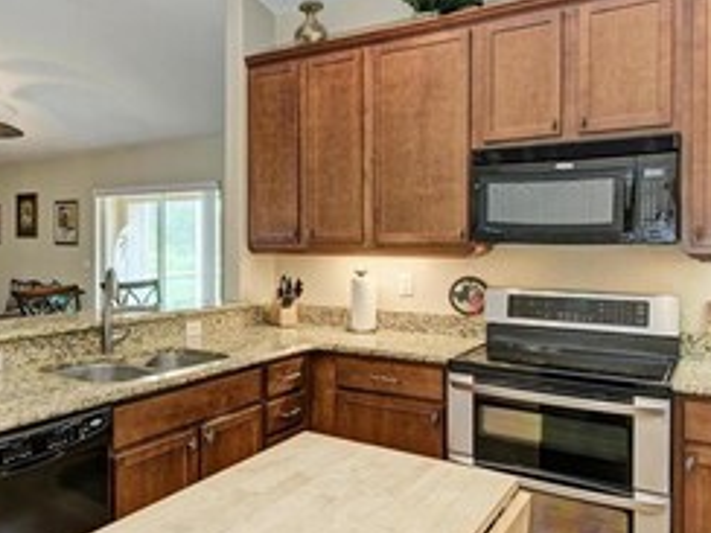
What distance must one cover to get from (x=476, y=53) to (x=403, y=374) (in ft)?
5.05

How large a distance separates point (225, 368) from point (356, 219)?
1.20 metres

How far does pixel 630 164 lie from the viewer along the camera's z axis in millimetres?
3036

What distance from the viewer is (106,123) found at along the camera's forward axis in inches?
259

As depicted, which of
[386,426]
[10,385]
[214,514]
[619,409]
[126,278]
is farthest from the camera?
[126,278]

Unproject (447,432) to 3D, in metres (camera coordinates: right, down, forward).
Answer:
(0.33, 0.71, 3.10)

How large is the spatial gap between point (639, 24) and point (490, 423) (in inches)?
69.0

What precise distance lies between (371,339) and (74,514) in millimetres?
1892

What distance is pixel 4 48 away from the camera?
4.72 meters

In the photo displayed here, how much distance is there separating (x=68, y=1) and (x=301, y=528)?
382 centimetres

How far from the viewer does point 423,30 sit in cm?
340

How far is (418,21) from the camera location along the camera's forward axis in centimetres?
340

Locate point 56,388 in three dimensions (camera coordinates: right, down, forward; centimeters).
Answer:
(-104, 42, 214)

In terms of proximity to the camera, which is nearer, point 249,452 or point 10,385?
point 10,385

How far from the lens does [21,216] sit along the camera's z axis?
8.47 meters

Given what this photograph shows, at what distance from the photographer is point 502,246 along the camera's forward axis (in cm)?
363

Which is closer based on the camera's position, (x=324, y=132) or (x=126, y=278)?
(x=324, y=132)

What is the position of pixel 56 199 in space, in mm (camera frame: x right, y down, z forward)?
(-3991, -888, 8105)

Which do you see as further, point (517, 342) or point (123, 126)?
point (123, 126)

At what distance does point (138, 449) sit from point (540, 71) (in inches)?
93.3

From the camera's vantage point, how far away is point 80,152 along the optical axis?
7.83m

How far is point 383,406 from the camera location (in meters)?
3.26

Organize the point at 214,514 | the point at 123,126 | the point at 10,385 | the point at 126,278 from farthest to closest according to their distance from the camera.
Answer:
the point at 126,278, the point at 123,126, the point at 10,385, the point at 214,514
